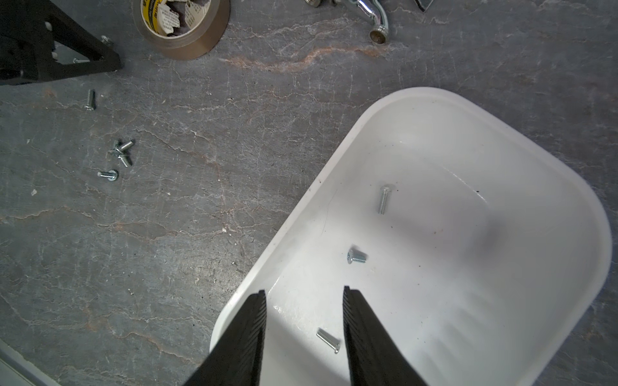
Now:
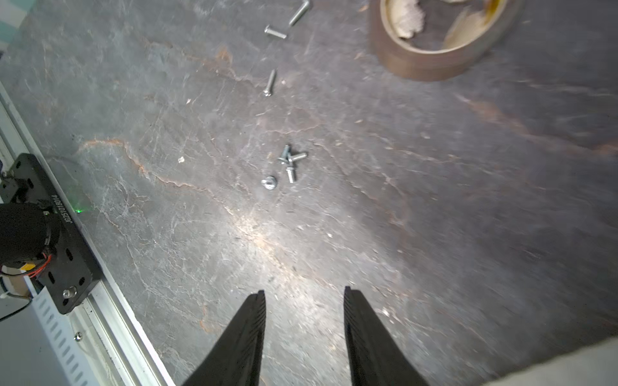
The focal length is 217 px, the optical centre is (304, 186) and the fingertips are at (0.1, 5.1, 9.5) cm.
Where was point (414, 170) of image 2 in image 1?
[209, 119]
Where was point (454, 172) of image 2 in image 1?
[234, 109]
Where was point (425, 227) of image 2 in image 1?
[229, 154]
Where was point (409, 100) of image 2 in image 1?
[191, 74]
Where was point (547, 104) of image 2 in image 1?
[270, 44]
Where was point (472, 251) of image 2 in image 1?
[262, 156]
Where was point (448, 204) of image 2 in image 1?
[238, 132]
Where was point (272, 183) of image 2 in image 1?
[114, 175]
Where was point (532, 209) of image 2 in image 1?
[285, 112]
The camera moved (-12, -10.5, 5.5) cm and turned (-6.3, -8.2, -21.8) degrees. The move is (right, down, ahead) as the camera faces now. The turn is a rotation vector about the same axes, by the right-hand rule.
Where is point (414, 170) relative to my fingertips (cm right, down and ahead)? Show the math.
In image 1: (209, 119)
Lens distortion: small
Corrected for the turn = (209, 119) rotated by (6.3, 8.2, 21.8) degrees = (275, 70)
Shift in x = 275 - 414 = -139 px
Pixels from centre = 275 - 304 = -29 px
Depth = (focal length * move right - pixels from centre * move ahead) / shift = (217 * (-12) - (-29) * 5.5) / (-139) = (-2604 - (-159.5)) / (-139) = -2444.5 / (-139) = 17.6 cm
Right of the camera = (x - centre x) * depth / focal length = (414 - 304) * 17.6 / 217 = 8.9 cm
Down from the camera = (y - centre y) * depth / focal length = (170 - 186) * 17.6 / 217 = -1.3 cm
From the fingertips = (right, down, depth) - fingertips = (8.9, -1.3, 17.6) - (0.1, 5.1, 9.5) = (8.8, -6.4, 8.1) cm
Between the fingers? no
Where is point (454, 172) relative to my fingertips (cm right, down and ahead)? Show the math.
In image 1: (234, 109)
Lens distortion: small
Corrected for the turn = (234, 109) rotated by (6.3, 8.2, 21.8) degrees = (302, 68)
Shift in x = 302 - 454 = -152 px
Pixels from centre = 302 - 304 = -2 px
Depth = (focal length * move right - pixels from centre * move ahead) / shift = (217 * (-12) - (-2) * 5.5) / (-152) = (-2604 - (-11)) / (-152) = -2593 / (-152) = 17.1 cm
Right of the camera = (x - centre x) * depth / focal length = (454 - 304) * 17.1 / 217 = 11.8 cm
Down from the camera = (y - centre y) * depth / focal length = (172 - 186) * 17.1 / 217 = -1.1 cm
From the fingertips = (right, down, depth) - fingertips = (11.8, -1.1, 17.1) - (0.1, 5.1, 9.5) = (11.7, -6.2, 7.6) cm
Between the fingers? no
